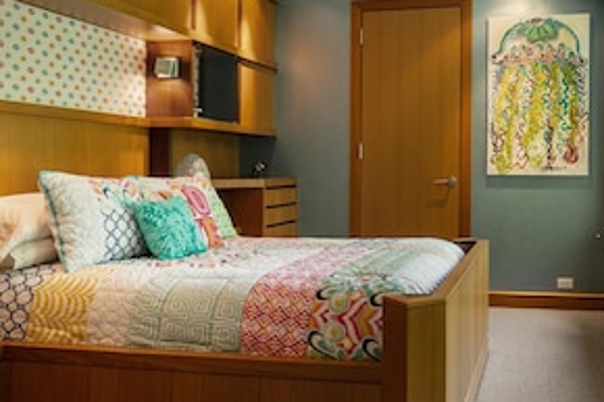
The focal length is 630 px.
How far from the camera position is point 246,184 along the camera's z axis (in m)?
4.58

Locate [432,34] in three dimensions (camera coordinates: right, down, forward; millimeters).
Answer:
(1045, -1328, 4842)

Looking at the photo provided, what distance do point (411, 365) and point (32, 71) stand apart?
244 centimetres

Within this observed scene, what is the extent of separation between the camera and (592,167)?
442cm

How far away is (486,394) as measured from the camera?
2871 millimetres

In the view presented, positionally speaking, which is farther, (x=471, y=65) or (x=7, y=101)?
(x=471, y=65)

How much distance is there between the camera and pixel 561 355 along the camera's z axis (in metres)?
3.42

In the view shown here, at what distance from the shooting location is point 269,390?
7.23ft

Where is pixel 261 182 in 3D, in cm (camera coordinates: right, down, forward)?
(-26, -14, 471)

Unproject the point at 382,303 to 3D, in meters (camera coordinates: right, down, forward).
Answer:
(0.27, 0.33, 2.06)

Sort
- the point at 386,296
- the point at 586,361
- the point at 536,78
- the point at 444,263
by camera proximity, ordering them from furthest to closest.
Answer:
the point at 536,78 > the point at 586,361 > the point at 444,263 > the point at 386,296

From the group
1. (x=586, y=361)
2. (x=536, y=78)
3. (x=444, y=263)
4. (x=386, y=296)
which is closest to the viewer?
(x=386, y=296)

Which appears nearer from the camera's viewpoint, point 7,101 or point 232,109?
point 7,101

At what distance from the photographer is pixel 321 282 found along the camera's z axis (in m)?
2.26

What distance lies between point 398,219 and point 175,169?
5.76ft

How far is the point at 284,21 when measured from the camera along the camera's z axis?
5.31 metres

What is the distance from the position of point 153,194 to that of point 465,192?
2.55 meters

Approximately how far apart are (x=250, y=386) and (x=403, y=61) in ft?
11.1

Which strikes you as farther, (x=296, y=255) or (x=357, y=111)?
(x=357, y=111)

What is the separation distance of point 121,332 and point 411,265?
3.54 feet

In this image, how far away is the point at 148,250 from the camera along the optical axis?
3000mm

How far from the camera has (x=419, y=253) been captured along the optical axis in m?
2.83

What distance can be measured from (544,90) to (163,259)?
3.10m
